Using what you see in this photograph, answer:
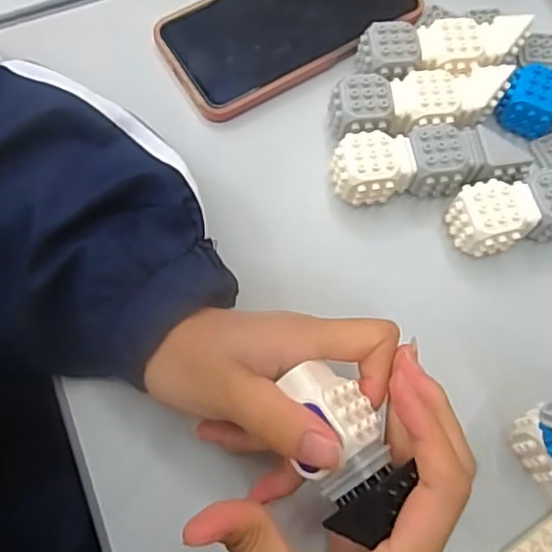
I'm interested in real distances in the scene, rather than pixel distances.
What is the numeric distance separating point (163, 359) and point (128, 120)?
127 mm

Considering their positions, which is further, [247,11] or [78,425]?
[247,11]

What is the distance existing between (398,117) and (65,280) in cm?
20.7

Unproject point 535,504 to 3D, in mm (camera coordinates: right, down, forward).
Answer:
(132, 116, 321)

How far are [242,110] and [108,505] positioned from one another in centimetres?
23.9

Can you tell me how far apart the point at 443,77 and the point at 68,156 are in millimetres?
218

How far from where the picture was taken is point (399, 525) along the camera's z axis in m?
0.235

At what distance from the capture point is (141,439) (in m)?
0.327

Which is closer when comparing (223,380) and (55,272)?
(223,380)

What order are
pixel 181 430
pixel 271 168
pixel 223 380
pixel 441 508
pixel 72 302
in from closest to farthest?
pixel 441 508 < pixel 223 380 < pixel 72 302 < pixel 181 430 < pixel 271 168

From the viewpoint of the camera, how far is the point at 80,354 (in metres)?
0.308

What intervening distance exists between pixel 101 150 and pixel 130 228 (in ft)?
0.151

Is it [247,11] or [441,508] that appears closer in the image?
[441,508]

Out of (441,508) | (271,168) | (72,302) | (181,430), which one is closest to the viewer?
(441,508)

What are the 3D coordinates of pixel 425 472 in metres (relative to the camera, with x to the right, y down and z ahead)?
(0.055, 0.072, 0.231)

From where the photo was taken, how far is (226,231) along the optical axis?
1.200 ft

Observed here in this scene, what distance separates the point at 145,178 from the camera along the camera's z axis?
0.309 metres

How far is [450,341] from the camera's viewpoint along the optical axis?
35.4 cm

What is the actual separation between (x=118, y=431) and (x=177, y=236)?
0.107 metres

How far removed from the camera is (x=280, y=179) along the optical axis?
1.231 feet

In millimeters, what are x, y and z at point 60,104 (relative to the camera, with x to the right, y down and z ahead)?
(-110, -88, 315)

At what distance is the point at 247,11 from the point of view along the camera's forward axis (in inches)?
16.09

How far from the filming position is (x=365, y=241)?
366 millimetres
